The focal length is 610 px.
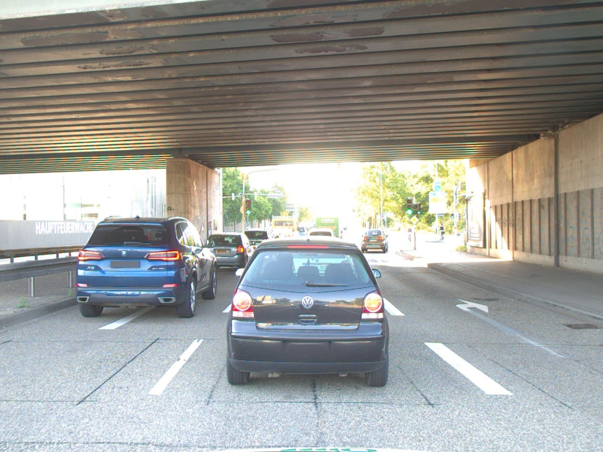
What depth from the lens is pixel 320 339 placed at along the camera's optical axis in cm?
545

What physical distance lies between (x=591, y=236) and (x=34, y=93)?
54.4ft

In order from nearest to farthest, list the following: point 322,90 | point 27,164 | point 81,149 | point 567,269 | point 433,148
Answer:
point 322,90 < point 567,269 < point 81,149 < point 433,148 < point 27,164

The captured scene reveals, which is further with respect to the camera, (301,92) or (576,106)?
(576,106)

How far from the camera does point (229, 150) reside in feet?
97.8

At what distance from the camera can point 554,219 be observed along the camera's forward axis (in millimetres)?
21597

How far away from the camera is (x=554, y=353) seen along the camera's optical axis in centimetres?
791

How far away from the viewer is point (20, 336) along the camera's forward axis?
8784mm

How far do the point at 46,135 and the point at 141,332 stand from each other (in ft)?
54.1

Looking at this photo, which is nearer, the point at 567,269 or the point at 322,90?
the point at 322,90

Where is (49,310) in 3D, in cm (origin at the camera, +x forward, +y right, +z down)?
(1125, -467, 150)

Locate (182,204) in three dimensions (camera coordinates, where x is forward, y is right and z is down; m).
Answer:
(29.51, -5.78, -1.01)

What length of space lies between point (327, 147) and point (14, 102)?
48.4 ft

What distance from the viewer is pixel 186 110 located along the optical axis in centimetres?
1883

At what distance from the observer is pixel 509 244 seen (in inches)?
1073

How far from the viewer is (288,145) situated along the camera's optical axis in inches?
1157

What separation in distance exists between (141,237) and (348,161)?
86.7 feet

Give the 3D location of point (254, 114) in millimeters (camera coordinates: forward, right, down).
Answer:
(19609, -1507, -3434)

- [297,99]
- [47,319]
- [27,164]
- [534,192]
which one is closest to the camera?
[47,319]

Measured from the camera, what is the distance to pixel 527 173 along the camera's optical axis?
24540 mm

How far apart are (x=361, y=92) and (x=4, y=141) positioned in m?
15.9

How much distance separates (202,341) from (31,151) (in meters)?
23.8

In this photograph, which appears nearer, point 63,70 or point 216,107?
point 63,70
